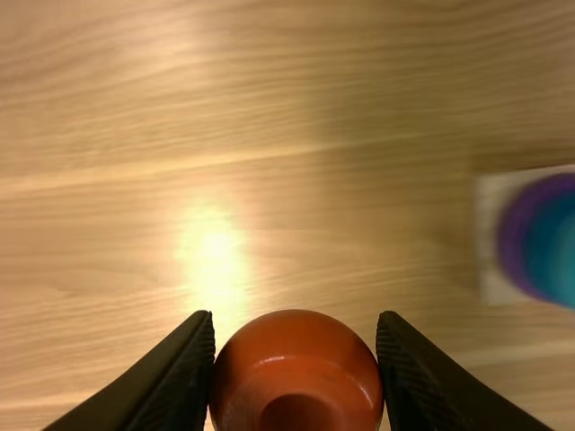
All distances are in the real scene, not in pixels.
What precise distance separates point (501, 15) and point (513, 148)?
8.1cm

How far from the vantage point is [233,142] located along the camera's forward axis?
228 mm

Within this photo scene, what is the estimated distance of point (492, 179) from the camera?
0.211 m

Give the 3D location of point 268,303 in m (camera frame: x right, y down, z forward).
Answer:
(-0.016, 0.064, 0.249)

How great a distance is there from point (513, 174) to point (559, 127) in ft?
0.166

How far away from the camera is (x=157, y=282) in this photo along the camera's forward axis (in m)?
0.247

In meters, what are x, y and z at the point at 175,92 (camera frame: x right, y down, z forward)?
(-0.073, -0.077, 0.223)

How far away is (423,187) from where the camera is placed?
231 mm

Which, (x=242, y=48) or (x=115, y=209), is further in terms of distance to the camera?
(x=115, y=209)

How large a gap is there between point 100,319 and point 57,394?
0.074m

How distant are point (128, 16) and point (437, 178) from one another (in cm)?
22.0

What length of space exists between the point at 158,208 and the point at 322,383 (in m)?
0.194

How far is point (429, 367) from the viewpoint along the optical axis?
6.3 cm

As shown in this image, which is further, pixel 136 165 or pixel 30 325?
pixel 30 325

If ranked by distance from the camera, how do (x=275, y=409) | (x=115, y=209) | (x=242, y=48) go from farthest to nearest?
(x=115, y=209) > (x=242, y=48) > (x=275, y=409)

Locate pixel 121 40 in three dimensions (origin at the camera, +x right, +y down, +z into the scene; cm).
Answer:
(-10.5, -10.8, 21.7)

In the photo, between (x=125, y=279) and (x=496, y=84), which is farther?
(x=125, y=279)

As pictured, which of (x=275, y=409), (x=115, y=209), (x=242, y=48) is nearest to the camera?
(x=275, y=409)

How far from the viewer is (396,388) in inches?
2.71

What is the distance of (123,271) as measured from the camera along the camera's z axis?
24.6cm

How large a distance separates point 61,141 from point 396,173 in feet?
0.727

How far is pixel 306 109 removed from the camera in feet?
0.733

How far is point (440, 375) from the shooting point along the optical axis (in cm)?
6.1
